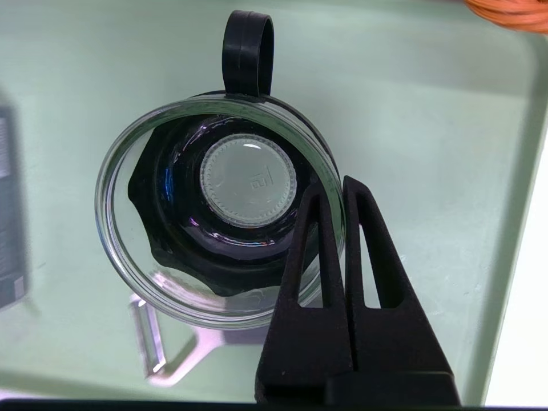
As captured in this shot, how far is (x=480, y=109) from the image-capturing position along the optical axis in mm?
199

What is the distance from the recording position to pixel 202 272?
0.157 metres

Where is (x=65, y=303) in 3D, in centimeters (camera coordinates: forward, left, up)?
(25.6, 13.9, -6.6)

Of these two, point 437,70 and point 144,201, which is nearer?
point 144,201

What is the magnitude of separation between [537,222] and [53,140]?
0.298m

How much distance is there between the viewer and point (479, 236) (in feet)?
0.685

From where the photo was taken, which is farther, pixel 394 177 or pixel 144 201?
pixel 394 177

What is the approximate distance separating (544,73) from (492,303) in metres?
0.133

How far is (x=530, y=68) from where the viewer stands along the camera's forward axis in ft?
0.625

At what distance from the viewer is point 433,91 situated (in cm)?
20.1

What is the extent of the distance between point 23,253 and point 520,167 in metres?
0.311

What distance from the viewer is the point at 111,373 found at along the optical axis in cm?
25.8

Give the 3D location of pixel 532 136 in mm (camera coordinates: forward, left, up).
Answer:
(195, -144, 38)

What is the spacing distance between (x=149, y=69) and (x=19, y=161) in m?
0.103

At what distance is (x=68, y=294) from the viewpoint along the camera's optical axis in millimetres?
255

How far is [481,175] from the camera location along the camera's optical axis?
0.204 m

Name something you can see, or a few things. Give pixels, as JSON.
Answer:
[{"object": "small round dark glass dish", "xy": [218, 206]}]

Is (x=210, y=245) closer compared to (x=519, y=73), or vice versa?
(x=210, y=245)
